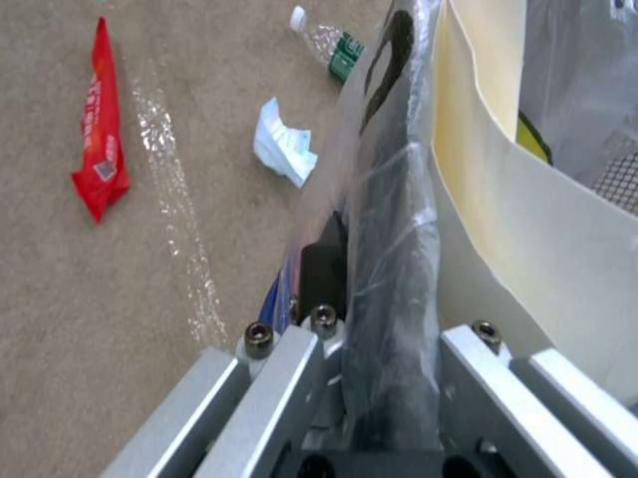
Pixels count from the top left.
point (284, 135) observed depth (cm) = 54.9
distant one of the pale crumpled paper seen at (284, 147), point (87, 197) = pale crumpled paper seen at (284, 147)
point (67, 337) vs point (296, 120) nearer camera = point (67, 337)
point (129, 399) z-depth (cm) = 38.0
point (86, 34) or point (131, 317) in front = point (131, 317)
